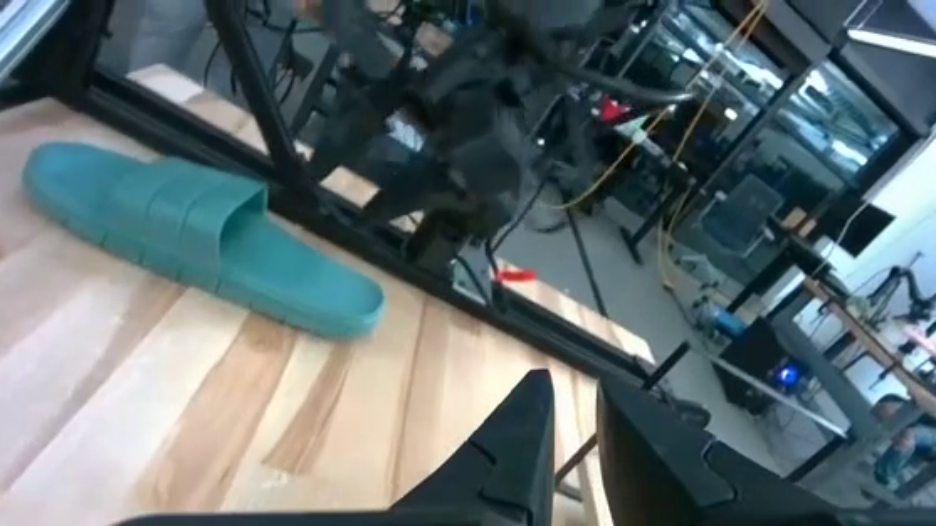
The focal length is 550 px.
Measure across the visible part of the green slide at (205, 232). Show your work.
Physical size ≈ 9.3 cm
Edge pixels: (186, 283), (229, 173)
Apparent size = sqrt((229 - 186)^2 + (283 - 173)^2) = 118 px
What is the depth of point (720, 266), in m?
4.719
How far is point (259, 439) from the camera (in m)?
0.348
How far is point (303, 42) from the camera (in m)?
1.421
